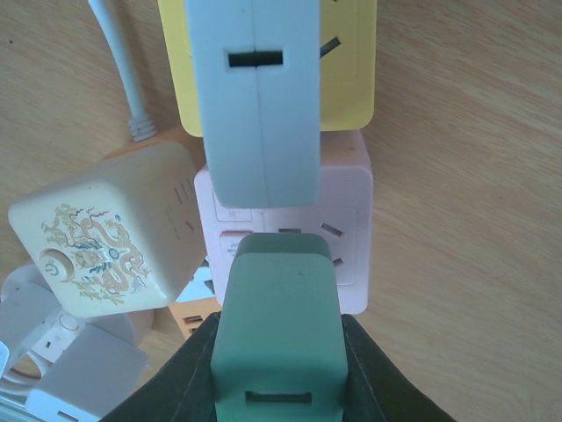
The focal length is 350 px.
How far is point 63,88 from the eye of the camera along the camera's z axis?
0.646 feet

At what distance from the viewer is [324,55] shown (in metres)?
0.093

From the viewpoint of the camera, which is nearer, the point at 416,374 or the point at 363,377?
the point at 363,377

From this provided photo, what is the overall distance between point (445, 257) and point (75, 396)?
23.3cm

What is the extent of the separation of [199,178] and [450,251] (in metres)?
0.164

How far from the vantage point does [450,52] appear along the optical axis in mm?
163

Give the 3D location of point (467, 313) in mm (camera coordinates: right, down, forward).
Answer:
(124, 69, 225)

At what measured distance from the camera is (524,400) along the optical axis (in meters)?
0.251

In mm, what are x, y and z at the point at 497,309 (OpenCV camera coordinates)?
(141, 65, 221)

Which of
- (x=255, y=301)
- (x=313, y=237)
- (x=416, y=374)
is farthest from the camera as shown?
(x=416, y=374)

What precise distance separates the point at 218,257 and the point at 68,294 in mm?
68

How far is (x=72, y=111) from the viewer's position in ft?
0.664

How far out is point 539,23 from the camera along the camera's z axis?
6.03 inches

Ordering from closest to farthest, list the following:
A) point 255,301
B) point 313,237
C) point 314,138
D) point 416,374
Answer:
point 314,138
point 255,301
point 313,237
point 416,374

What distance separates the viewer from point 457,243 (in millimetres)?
204

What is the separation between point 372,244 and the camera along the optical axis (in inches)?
8.37

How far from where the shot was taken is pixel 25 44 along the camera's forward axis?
0.189m

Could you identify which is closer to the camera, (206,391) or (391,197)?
(206,391)

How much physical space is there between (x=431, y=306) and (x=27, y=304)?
259mm

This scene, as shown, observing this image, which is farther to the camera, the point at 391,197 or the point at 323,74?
the point at 391,197

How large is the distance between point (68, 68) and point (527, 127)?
247 millimetres

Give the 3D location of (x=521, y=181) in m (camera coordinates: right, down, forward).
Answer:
(0.131, -0.015, 0.184)
